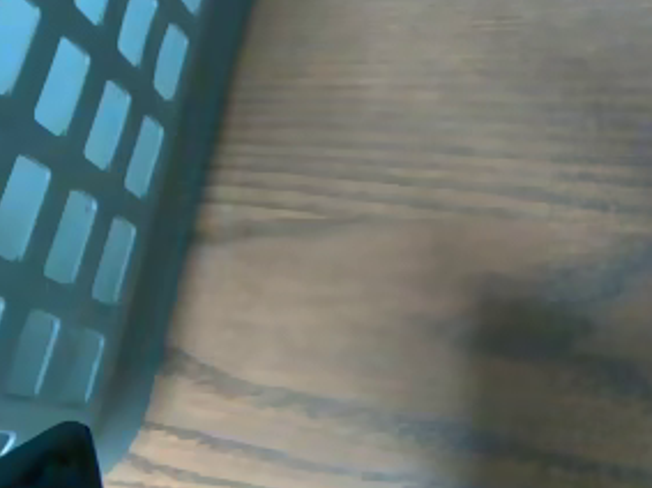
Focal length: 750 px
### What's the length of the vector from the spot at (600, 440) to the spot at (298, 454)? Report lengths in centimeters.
9.4

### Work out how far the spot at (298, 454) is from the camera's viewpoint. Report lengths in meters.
0.244

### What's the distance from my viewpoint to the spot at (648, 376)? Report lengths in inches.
8.3

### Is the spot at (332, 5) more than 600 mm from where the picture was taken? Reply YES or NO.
NO.

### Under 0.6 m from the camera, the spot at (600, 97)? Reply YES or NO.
YES.

